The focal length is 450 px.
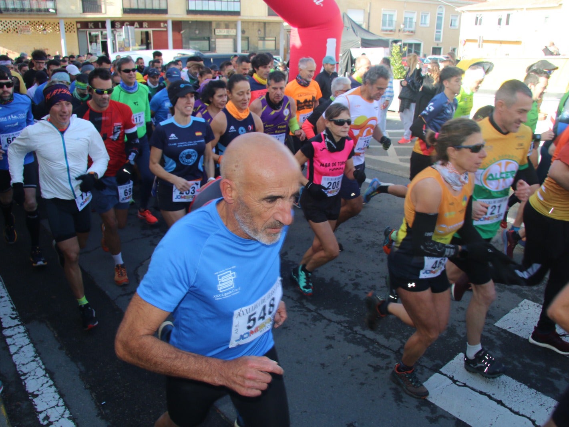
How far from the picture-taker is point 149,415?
298 cm

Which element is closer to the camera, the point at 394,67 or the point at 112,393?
the point at 112,393

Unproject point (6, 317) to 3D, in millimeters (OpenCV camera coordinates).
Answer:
(-2594, 972, 4115)

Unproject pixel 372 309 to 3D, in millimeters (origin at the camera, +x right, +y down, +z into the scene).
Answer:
(690, 755, 3513)

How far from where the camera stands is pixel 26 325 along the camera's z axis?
158 inches

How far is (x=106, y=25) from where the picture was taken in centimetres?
4107

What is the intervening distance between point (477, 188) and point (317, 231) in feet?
4.84

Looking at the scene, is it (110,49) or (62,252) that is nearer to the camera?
(62,252)

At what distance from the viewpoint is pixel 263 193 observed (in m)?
1.79

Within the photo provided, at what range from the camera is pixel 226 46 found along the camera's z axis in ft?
144

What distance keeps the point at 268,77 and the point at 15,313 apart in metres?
4.18

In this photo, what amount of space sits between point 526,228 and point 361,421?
82.2 inches

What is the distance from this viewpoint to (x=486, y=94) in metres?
13.6

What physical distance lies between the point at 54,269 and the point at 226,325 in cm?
392

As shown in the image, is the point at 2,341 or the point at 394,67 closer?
the point at 2,341

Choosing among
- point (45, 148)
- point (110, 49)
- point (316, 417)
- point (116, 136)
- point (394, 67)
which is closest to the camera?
point (316, 417)

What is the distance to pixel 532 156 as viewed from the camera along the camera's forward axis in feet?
15.0

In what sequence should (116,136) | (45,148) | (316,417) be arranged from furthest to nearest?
(116,136)
(45,148)
(316,417)

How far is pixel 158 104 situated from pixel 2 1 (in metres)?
42.5

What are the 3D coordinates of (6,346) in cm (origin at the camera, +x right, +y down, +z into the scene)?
(-234, 112, 371)

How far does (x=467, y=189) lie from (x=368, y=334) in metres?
1.60

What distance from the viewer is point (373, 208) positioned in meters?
7.00

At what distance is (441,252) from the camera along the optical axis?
2.76m
